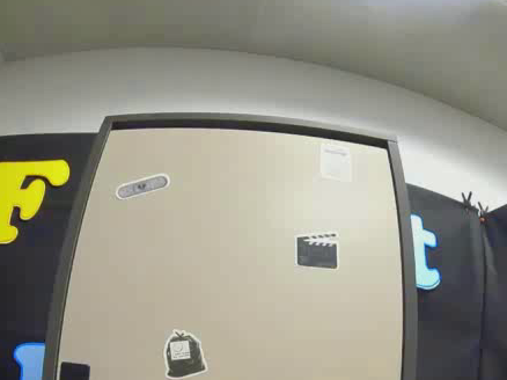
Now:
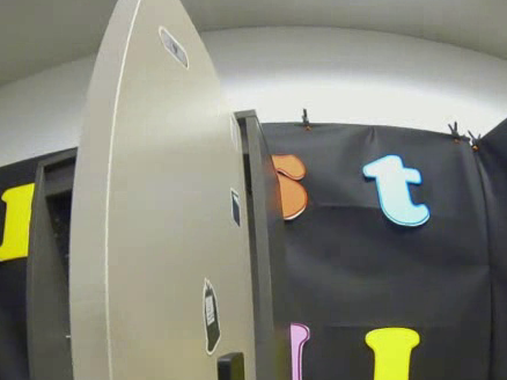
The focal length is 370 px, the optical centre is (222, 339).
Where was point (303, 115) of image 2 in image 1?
hidden
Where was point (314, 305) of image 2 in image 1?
hidden
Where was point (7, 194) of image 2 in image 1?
out of view
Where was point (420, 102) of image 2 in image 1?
[433, 166]
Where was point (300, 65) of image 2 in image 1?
[331, 109]
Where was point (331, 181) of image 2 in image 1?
hidden
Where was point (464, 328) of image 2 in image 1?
out of view
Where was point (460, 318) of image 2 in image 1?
[446, 378]
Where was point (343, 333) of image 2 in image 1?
out of view
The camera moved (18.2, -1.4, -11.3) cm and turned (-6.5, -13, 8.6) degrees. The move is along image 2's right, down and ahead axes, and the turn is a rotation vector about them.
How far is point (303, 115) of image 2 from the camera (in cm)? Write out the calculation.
Match in image 1: hidden, so can't triangulate
Depth ≈ 94.3 cm
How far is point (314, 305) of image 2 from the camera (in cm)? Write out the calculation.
Match in image 1: hidden, so can't triangulate
Depth ≈ 92.2 cm
